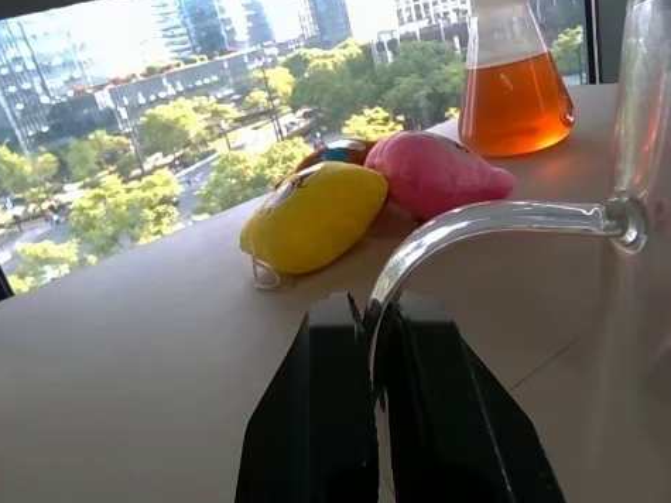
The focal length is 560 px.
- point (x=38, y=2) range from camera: 637 millimetres
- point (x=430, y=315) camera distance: 84 millimetres
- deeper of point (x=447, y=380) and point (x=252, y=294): Point (x=252, y=294)
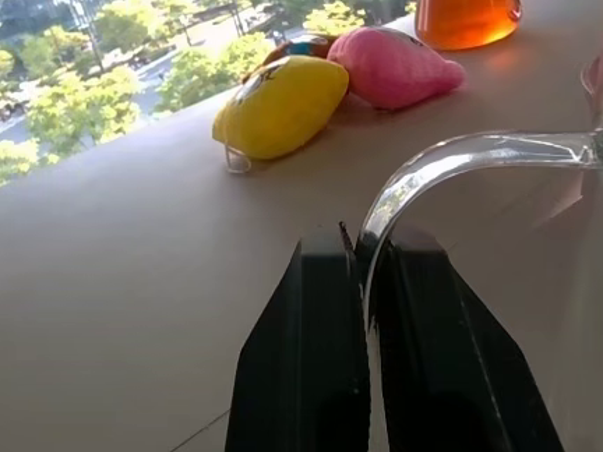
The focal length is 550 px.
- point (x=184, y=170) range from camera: 450 millimetres
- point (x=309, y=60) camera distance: 407 millimetres
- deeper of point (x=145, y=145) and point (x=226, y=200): Point (x=145, y=145)
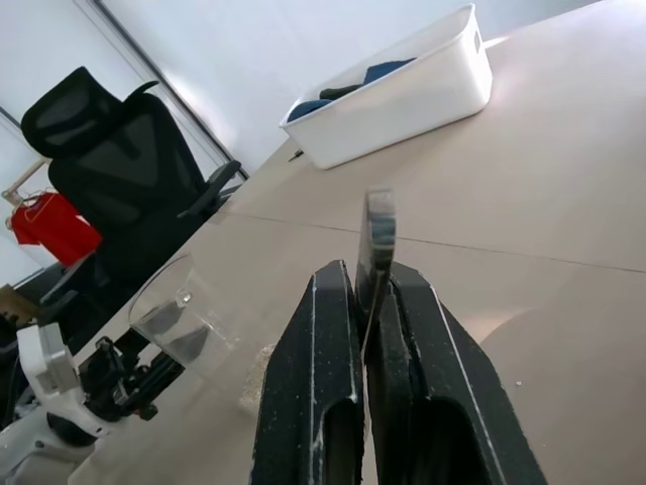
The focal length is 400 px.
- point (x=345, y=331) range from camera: 66 millimetres
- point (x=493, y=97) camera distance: 434 millimetres
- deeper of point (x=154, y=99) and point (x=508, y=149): Point (x=154, y=99)
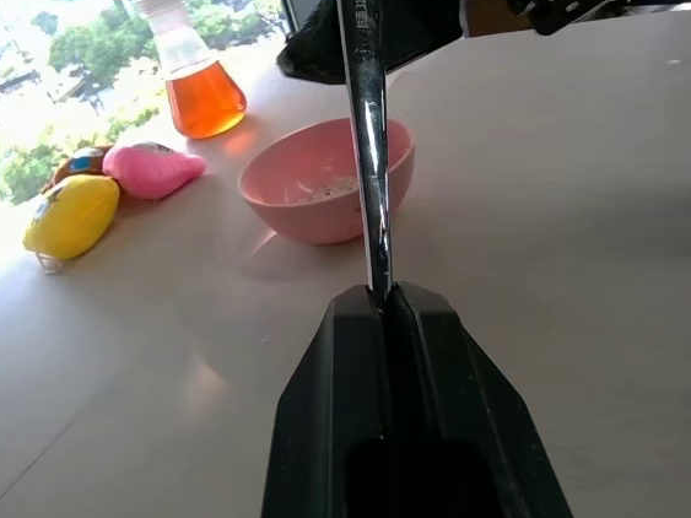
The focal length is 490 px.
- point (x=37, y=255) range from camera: 501 millimetres
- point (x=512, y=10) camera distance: 172 millimetres
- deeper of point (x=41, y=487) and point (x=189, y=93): Point (x=189, y=93)
